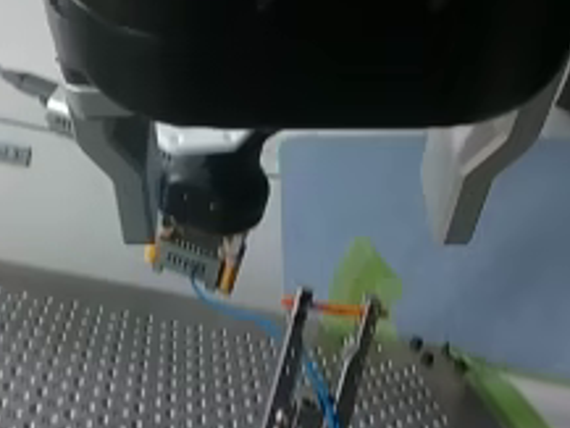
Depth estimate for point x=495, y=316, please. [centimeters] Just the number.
93.2
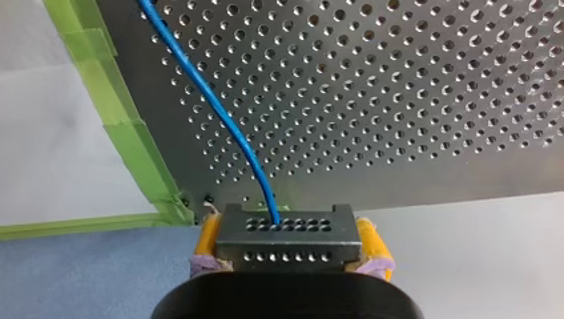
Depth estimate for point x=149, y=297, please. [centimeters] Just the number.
63.1
